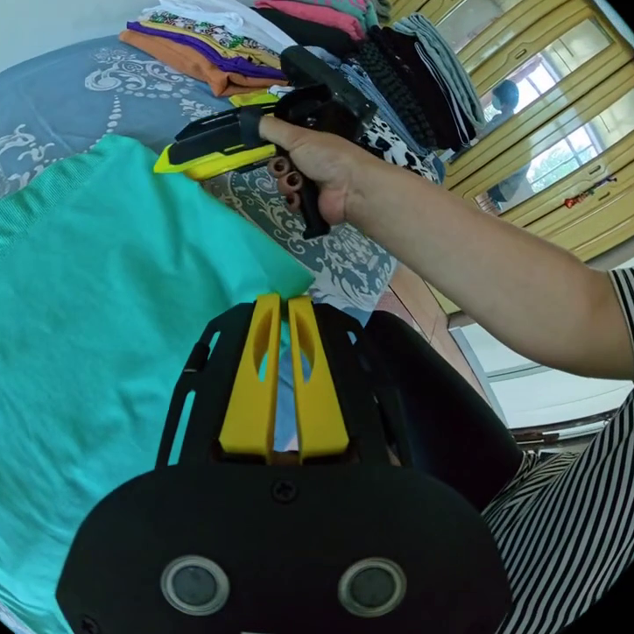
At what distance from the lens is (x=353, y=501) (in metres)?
0.048

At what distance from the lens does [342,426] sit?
7.0 centimetres

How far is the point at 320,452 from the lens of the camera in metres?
0.064

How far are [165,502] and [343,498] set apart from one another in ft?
0.136

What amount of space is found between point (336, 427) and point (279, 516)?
31 millimetres

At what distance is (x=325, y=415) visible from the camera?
2.83 inches

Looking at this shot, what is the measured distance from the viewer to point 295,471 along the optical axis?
52 mm

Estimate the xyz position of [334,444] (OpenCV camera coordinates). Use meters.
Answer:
(0.006, 0.036, 0.065)

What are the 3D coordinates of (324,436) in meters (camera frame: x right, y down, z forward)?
(0.003, 0.034, 0.067)

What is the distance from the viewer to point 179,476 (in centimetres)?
4.6

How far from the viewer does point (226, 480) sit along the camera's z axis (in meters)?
0.048

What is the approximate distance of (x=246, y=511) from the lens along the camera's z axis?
0.142ft

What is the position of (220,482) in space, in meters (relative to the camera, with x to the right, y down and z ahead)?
(-0.021, 0.040, 0.047)

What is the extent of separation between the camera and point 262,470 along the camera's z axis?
0.169 ft
